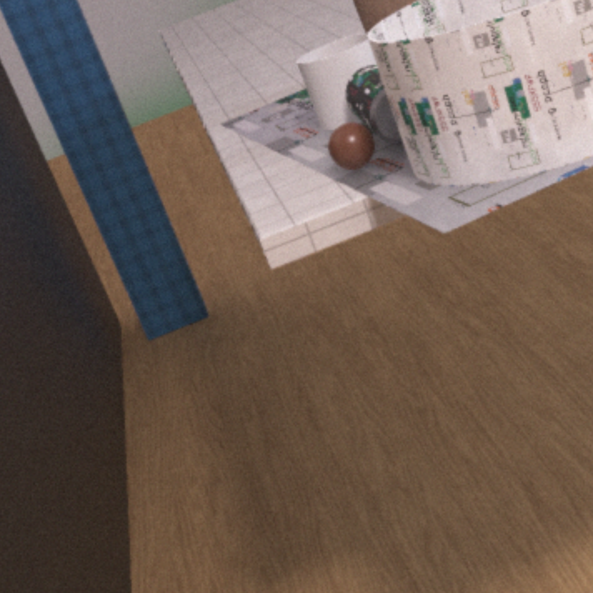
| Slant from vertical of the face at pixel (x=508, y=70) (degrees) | 0 |
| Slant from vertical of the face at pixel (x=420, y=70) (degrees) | 1 |
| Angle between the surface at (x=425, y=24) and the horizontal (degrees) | 90 |
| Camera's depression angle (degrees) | 19 |
